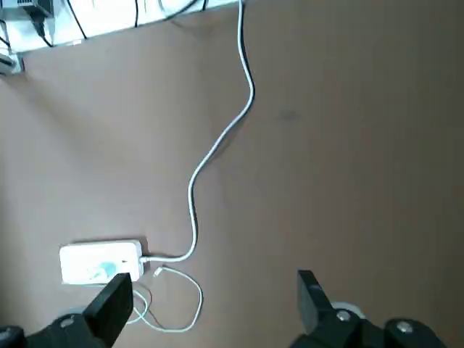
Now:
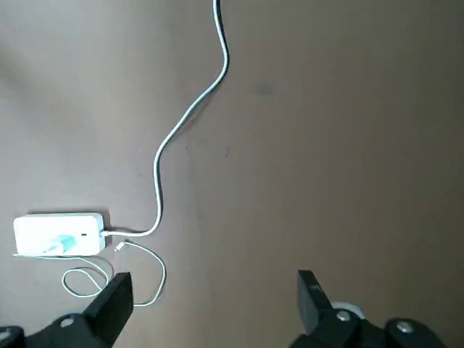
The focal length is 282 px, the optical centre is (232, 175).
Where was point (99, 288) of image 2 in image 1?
[138, 313]
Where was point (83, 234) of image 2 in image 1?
[124, 261]
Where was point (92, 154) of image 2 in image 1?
[131, 184]
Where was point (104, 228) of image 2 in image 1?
[143, 254]
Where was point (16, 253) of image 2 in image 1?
[62, 282]
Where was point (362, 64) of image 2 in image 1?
[381, 85]
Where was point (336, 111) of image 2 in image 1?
[359, 131]
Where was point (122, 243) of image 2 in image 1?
[160, 269]
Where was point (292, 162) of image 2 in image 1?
[320, 182]
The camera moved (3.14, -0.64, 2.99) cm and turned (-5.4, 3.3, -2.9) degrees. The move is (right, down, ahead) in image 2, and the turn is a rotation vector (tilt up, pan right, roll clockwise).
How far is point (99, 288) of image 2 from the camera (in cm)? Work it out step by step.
Same point in image 1: (138, 313)
Lens distortion: small
Corrected for the turn = (138, 313) rotated by (5.4, -3.3, 2.9) degrees = (118, 279)
Shift in x = 118 − 99 = 19 px
Pixels from centre = 118 − 232 = -114 px
Depth = (focal length × move right − pixels from centre × move ahead) ÷ shift = (282 × 3.14 − (-114) × 2.99) ÷ 19 = (885.48 − (-340.86)) ÷ 19 = 1226.34 ÷ 19 = 64.5 cm
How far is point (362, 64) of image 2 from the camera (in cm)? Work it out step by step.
Same point in image 1: (381, 85)
Lens distortion: small
Corrected for the turn = (381, 85) rotated by (5.4, -3.3, 2.9) degrees = (370, 65)
Shift in x = 370 − 362 = 8 px, too small to triangulate
Depth ≈ 56.1 cm
